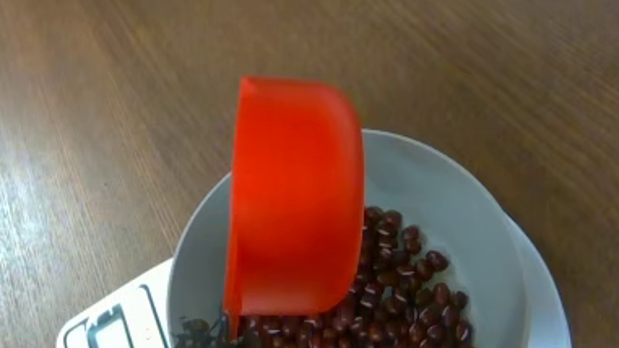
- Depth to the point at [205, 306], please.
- About 20.1 cm from the camera.
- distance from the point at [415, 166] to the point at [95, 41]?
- That's roughly 30.2 cm.
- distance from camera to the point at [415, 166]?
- Roughly 20.6 cm from the viewpoint.
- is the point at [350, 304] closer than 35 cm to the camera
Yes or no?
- Yes.
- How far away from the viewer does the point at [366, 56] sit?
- Around 33.7 cm.
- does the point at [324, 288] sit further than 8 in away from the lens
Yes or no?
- No.
